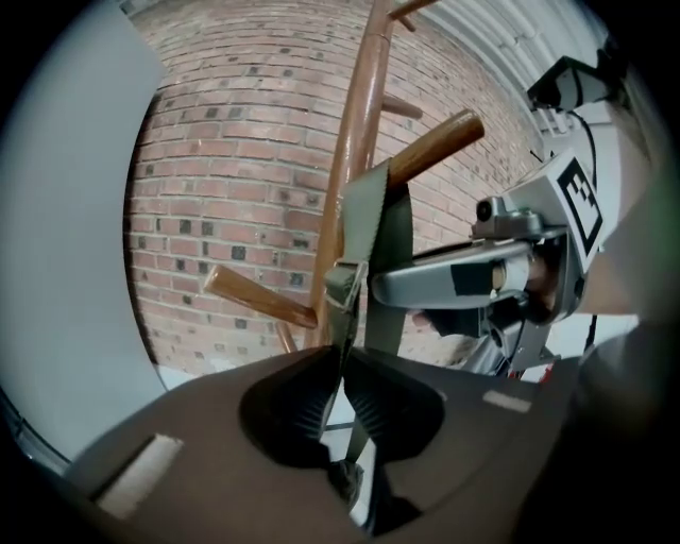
depth at point (x=235, y=363) - 51.4 centimetres
point (x=385, y=186) range from camera - 9.5 centimetres
point (x=211, y=305) vs point (x=283, y=163) farther - point (x=211, y=305)
point (x=224, y=216) rearward offset from point (x=393, y=321) - 26.2 centimetres
point (x=267, y=247) distance from lens - 42.9 centimetres
point (x=283, y=163)–point (x=224, y=216) distance - 21.7 centimetres
